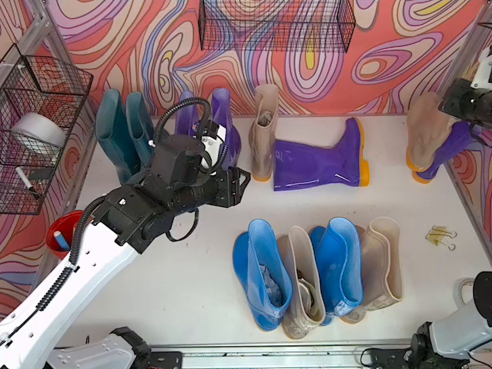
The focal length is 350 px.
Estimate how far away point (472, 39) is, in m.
1.018
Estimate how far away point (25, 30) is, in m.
0.893
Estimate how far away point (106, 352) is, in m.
0.582
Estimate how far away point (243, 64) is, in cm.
111.7
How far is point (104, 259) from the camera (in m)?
0.432
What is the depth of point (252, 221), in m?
0.680
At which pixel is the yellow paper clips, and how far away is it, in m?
(438, 235), 0.931 m
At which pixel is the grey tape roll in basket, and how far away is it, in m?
(39, 126), 0.749 m
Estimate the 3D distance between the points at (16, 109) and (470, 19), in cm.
119.6
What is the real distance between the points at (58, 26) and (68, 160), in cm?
39.4
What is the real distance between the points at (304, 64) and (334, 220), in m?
0.596
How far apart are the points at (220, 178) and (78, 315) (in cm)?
28.2
